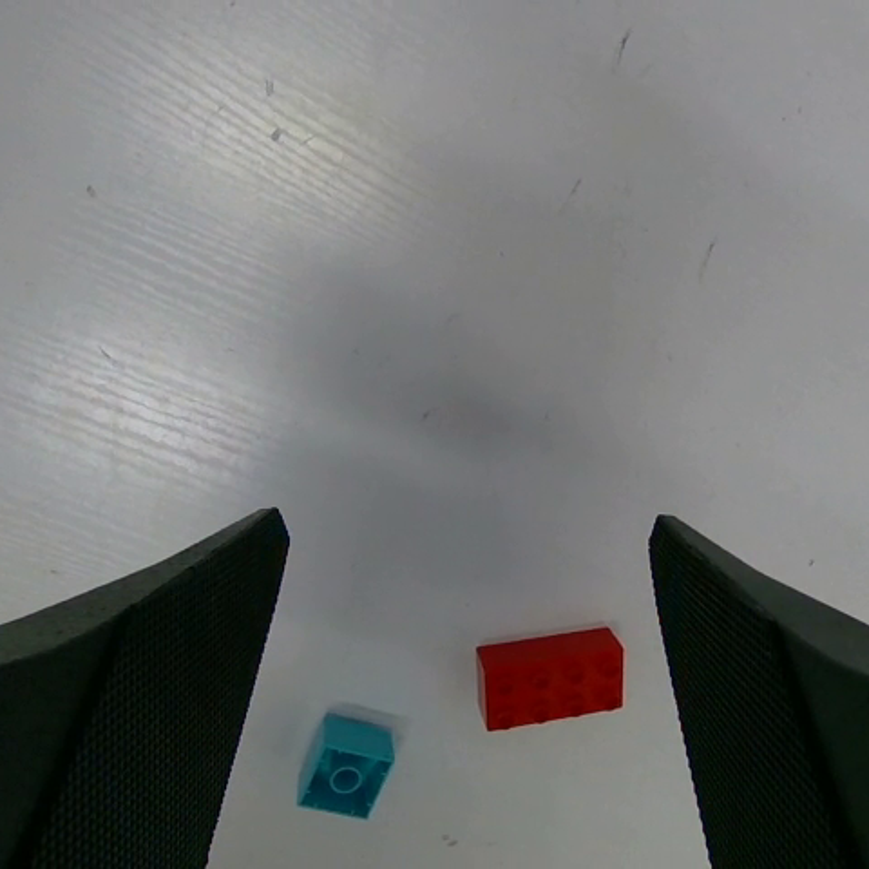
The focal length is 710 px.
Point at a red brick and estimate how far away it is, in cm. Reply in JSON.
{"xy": [549, 678], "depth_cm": 30.8}
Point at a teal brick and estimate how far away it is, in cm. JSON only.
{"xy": [348, 763], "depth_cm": 29.6}
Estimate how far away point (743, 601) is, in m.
0.096
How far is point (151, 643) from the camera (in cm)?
9.3
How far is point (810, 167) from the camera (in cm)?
29.3
